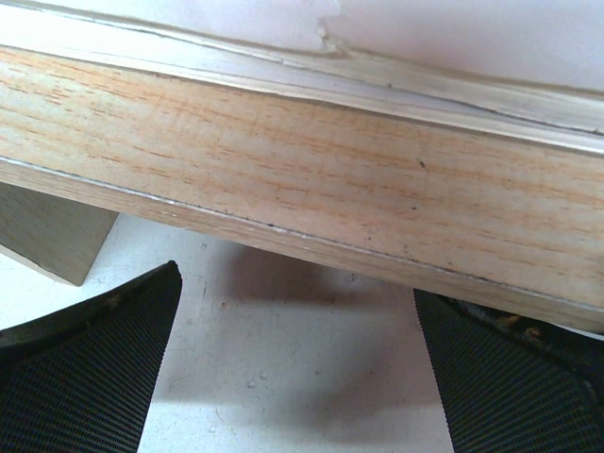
<question>For this image, determine the depth of the leg near 52,241. Answer in centimetres. Just the number.</question>
<answer>15.6</answer>
<question>If you measured straight from the leg near 52,241 to the spot at 395,305 with a ruler, what would you get, in centimetres? Just the number.</question>
<answer>15.7</answer>
<question>How far is the spot at 53,352 located from the spot at 429,323, in centimetres? Just the number.</question>
<answer>11.4</answer>
